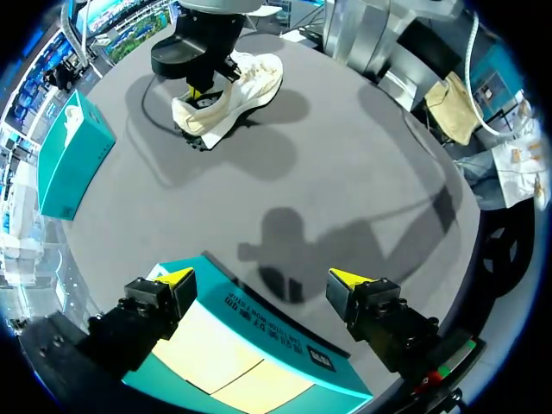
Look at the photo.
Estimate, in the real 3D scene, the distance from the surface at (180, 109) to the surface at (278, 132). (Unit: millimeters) 191 millimeters
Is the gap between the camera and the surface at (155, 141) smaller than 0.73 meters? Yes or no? Yes
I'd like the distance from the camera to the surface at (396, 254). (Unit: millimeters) 298 millimeters
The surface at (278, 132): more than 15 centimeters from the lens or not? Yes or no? Yes
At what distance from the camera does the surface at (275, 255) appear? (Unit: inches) 11.9 inches
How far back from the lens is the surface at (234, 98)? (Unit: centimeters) 27.8 centimeters
